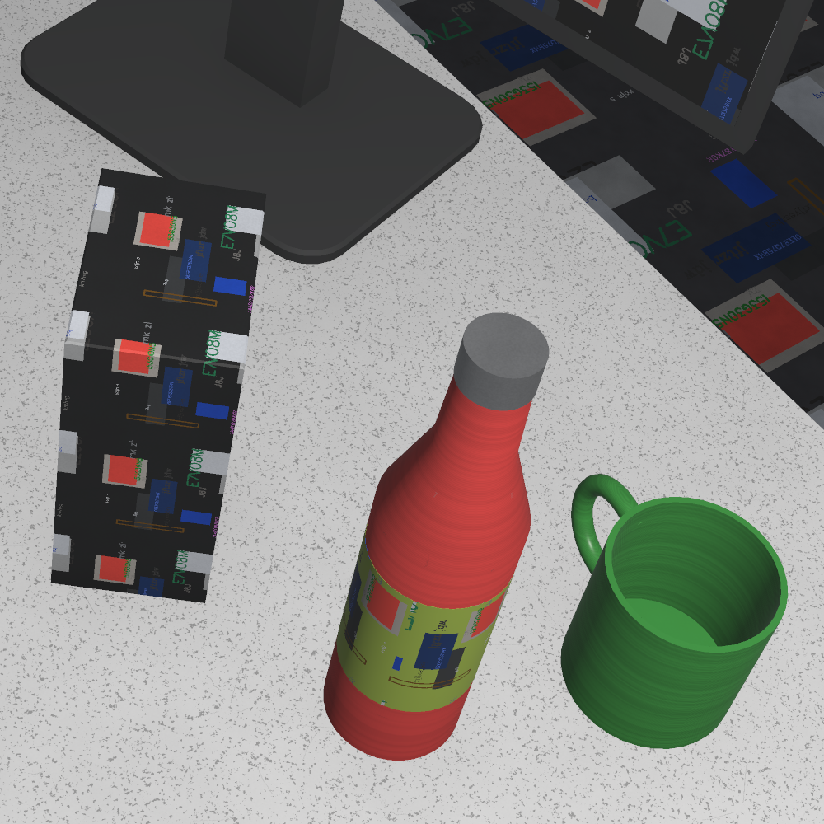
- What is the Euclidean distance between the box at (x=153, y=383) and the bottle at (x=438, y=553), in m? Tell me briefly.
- About 0.129m.
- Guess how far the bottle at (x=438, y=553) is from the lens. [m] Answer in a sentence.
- I'd estimate 0.685m.
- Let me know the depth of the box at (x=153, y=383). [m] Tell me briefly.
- Roughly 0.715m from the viewpoint.
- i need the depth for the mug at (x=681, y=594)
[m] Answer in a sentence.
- It's about 0.857m away.
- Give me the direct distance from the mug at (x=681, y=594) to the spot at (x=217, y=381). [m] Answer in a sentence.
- It's about 0.262m.
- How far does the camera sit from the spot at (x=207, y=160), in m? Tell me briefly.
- Maybe 0.994m.
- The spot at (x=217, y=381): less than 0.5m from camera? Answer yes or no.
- no
